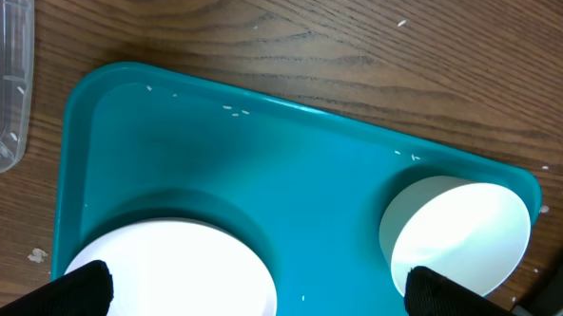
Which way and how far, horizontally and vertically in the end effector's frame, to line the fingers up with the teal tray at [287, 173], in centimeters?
Go 2.4 cm right and 4.5 cm down.
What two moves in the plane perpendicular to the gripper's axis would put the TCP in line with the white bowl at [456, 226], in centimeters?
Move 18.6 cm right and 10.4 cm down.
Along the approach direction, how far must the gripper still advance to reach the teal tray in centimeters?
Something like 16.1 cm.
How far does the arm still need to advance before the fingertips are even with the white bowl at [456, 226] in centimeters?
16.6 cm ahead.
